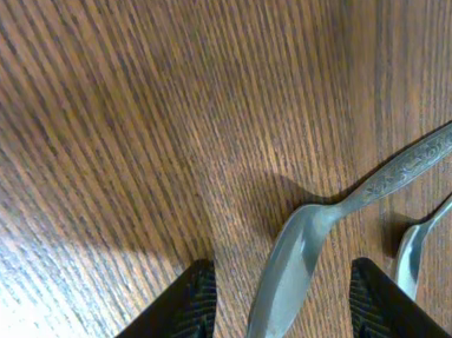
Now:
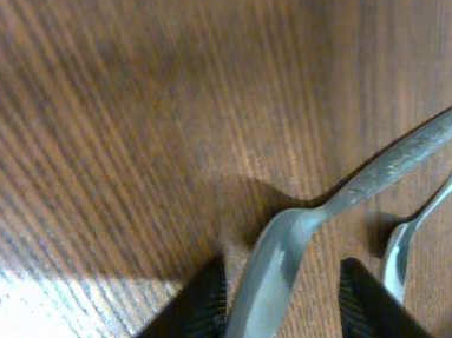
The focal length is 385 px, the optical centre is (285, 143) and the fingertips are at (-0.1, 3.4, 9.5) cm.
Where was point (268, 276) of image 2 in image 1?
[289, 266]
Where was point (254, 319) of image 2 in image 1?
[277, 303]
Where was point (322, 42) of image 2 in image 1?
[342, 53]
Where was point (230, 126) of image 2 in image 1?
[259, 125]
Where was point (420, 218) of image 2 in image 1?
[432, 221]
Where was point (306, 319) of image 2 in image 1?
[322, 313]
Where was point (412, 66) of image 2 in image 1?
[424, 76]
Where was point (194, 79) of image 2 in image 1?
[230, 81]
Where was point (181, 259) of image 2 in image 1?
[211, 245]
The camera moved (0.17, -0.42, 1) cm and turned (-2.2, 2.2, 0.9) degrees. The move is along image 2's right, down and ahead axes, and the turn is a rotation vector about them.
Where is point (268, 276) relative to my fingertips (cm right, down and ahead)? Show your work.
Match in image 1: (289, 266)
Lens distortion: small
Corrected for the turn = (289, 266) rotated by (2.2, -2.2, -0.9) degrees = (276, 250)
Disparity in y = 250 - 276 = -26 px
Pixels from centre = 250 - 143 = 107 px
Depth = (focal length * move down - pixels from centre * move ahead) / disparity = (385 * (-0.42) - 107 * 1) / (-26) = (-161.7 - 107) / (-26) = -268.7 / (-26) = 10.3 cm
Right of the camera = (x - centre x) * depth / focal length = (268 - 285) * 10.3 / 385 = -0.5 cm
Down from the camera = (y - centre y) * depth / focal length = (276 - 143) * 10.3 / 385 = 3.6 cm
Offset = (right, down, depth) - fingertips = (-0.5, 3.6, 10.3) - (-0.1, 3.4, 9.5) = (-0.4, 0.2, 0.8) cm
Between the fingers? maybe
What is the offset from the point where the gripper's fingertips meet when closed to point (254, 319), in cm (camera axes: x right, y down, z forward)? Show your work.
Match in image 1: (277, 303)
Lens distortion: small
Corrected for the turn = (277, 303) rotated by (2.2, -2.2, -0.9) degrees = (265, 286)
Disparity in y = 286 - 319 = -33 px
Pixels from centre = 286 - 143 = 143 px
Depth = (focal length * move down - pixels from centre * move ahead) / disparity = (385 * (-0.42) - 143 * 1) / (-33) = (-161.7 - 143) / (-33) = -304.7 / (-33) = 9.2 cm
Right of the camera = (x - centre x) * depth / focal length = (254 - 285) * 9.2 / 385 = -0.7 cm
Down from the camera = (y - centre y) * depth / focal length = (319 - 143) * 9.2 / 385 = 4.2 cm
Offset = (right, down, depth) - fingertips = (-0.7, 4.2, 9.2) - (-0.1, 3.4, 9.5) = (-0.6, 0.8, -0.3) cm
Between the fingers? yes
